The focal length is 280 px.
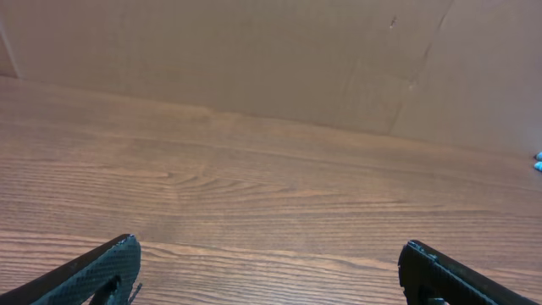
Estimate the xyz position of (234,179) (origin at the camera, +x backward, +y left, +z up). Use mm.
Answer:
(-403, 56, -37)

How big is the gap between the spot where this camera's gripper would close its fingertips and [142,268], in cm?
21.6

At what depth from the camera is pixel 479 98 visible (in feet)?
2.08

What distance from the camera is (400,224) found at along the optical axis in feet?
1.27

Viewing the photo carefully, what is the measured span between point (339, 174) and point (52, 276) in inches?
17.36

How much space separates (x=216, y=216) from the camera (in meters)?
0.33

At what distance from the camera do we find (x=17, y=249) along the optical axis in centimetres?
25.0

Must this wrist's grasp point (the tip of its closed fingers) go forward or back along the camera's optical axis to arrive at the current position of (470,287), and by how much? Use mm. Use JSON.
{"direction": "back", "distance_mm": 32}

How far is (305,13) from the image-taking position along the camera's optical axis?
50.5cm

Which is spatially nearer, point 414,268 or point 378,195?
point 414,268

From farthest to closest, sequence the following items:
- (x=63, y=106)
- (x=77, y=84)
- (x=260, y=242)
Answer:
(x=77, y=84)
(x=63, y=106)
(x=260, y=242)

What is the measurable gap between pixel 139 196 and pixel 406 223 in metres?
0.36

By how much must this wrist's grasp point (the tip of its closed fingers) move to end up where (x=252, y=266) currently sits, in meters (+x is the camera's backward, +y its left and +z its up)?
(-0.189, 0.019, -0.083)

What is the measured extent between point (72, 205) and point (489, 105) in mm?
829

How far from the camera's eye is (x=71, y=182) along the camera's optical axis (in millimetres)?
334

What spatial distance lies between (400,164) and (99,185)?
51.5 centimetres

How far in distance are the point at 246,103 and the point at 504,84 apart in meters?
0.58

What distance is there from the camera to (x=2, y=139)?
0.38 meters

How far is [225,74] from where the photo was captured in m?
0.56

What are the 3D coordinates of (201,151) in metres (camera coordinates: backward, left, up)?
(-0.450, 0.116, 0.004)

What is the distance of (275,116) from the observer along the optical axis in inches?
24.45

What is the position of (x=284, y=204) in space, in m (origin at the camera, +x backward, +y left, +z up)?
(-0.378, -0.016, -0.070)

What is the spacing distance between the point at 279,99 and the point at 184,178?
29.8 centimetres

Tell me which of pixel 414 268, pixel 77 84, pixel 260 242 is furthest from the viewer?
pixel 77 84

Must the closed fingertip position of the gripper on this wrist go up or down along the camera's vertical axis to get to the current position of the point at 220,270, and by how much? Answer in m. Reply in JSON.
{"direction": "down", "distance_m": 0.083}

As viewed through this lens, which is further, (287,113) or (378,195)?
(287,113)

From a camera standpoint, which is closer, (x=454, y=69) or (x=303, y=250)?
(x=303, y=250)
